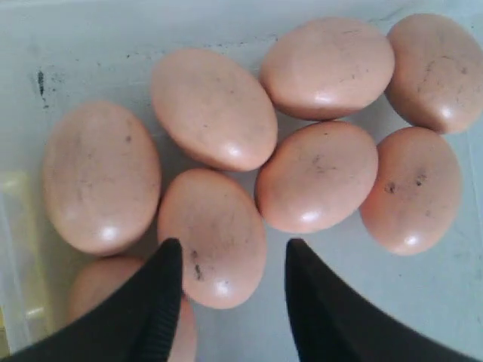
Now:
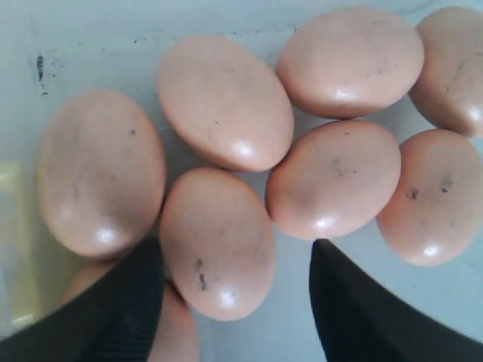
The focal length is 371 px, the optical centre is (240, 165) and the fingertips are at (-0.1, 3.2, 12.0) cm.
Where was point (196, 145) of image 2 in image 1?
[188, 148]
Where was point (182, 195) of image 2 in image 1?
[177, 194]
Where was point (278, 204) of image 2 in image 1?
[266, 201]
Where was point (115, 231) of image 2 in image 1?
[116, 229]
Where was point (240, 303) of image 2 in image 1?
[234, 291]
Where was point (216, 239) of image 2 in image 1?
[209, 233]
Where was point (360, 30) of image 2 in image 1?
[333, 40]
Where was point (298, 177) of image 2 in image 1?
[283, 175]
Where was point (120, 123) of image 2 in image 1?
[117, 131]
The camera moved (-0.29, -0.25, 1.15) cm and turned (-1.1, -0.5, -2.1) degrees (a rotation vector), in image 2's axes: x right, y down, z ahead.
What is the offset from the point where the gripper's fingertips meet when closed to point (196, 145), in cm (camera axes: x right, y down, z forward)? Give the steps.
Same point in image 1: (188, 148)
Lens distortion: small
Corrected for the turn = (188, 148) rotated by (1.1, 0.5, 2.1) degrees = (192, 139)
Shift in y = 139 - 145 = -6 px, too small to triangulate
Estimated depth: about 12.6 cm
Right of the camera = (x - centre x) * depth / focal length = (196 - 240) * 12.6 / 371 = -1.5 cm
Down from the camera = (y - centre y) * depth / focal length = (145 - 165) * 12.6 / 371 = -0.7 cm
From the fingertips = (right, down, depth) - fingertips = (-1.5, -0.7, 12.6) - (-0.1, 3.2, 12.0) = (-1.4, -3.9, 0.6) cm
If I closed now, would that point be between the fingertips? no
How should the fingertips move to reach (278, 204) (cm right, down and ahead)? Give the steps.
Same point in image 1: (266, 201)
Lens distortion: small, but the shift is too small to rely on once the turn is undone
Estimated depth: about 13.9 cm
Right of the camera = (x - centre x) * depth / focal length = (278 - 240) * 13.9 / 371 = 1.4 cm
Down from the camera = (y - centre y) * depth / focal length = (204 - 165) * 13.9 / 371 = 1.5 cm
From the fingertips = (right, down, depth) - fingertips = (1.4, 1.5, 13.9) - (-0.1, 3.2, 12.0) = (1.5, -1.7, 1.9) cm
If I closed now, would that point be between the fingertips? no
